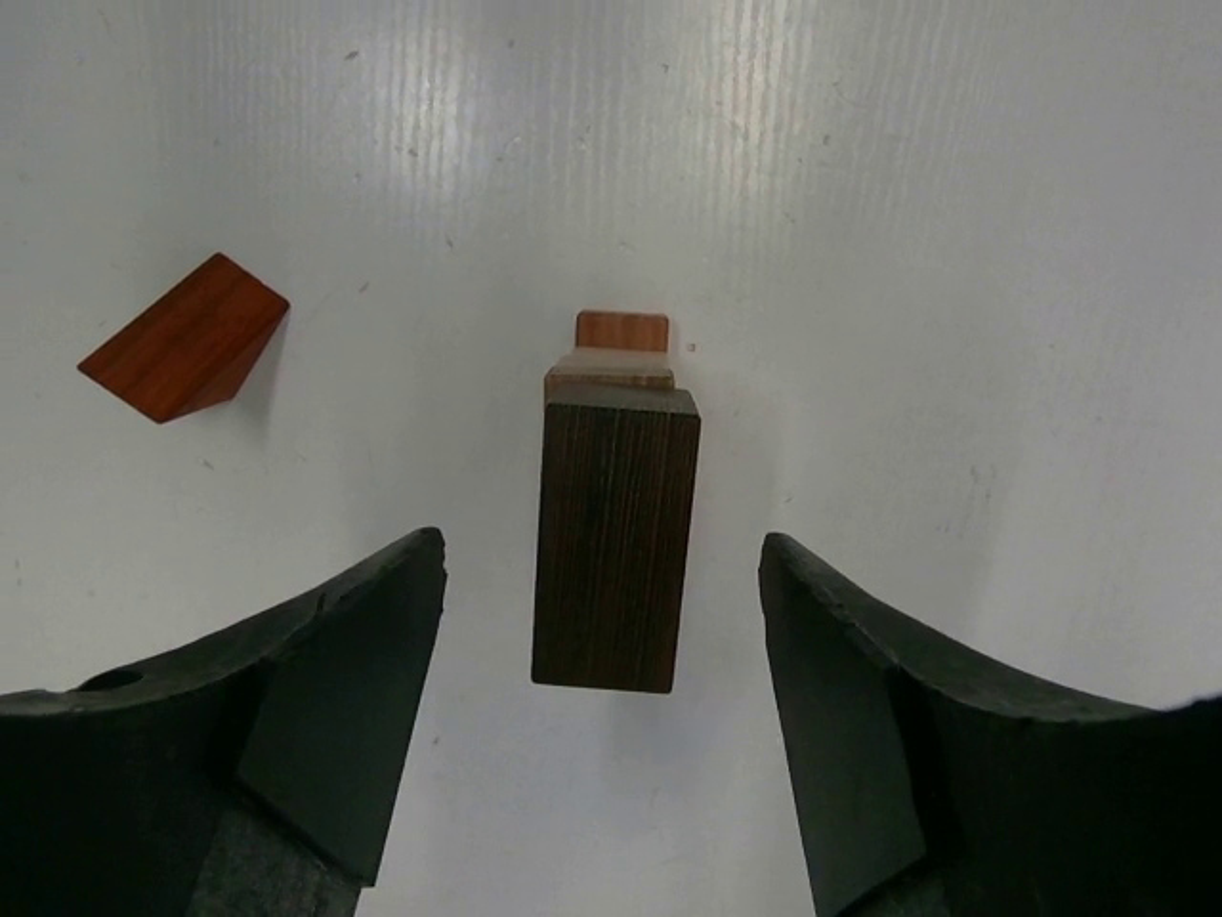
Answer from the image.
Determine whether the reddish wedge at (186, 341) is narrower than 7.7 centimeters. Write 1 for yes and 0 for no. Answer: 1
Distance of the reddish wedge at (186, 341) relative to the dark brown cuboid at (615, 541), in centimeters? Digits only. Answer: 16.9
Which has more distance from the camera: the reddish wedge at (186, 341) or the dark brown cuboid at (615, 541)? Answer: reddish wedge
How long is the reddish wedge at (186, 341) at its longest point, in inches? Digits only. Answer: 2.3
